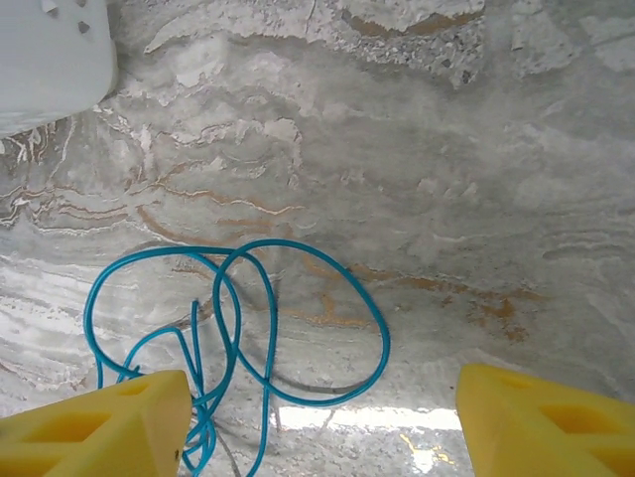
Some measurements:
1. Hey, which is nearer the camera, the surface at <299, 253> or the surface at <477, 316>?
the surface at <477, 316>
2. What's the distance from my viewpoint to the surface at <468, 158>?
10.5 cm
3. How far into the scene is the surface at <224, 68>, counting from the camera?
13.4 cm
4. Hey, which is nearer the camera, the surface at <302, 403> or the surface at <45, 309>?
the surface at <302, 403>
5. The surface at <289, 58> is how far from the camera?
12.4 cm
